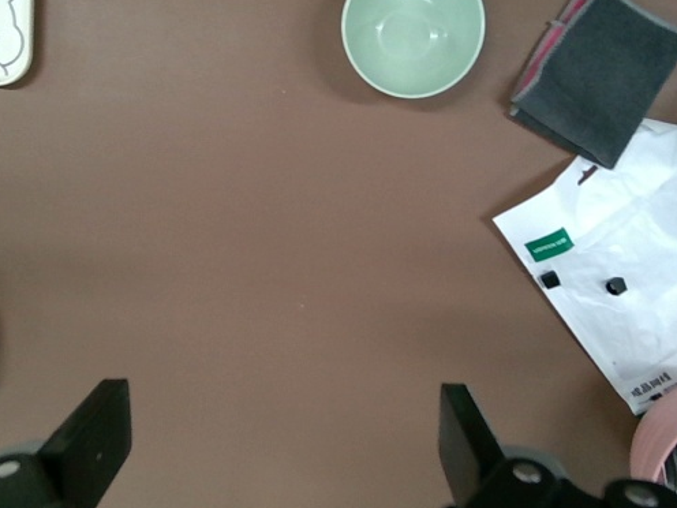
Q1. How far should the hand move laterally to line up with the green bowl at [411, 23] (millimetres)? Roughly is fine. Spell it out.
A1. ninety-five millimetres to the right

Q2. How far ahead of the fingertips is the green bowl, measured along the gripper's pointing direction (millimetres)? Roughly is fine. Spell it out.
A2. three hundred forty-seven millimetres

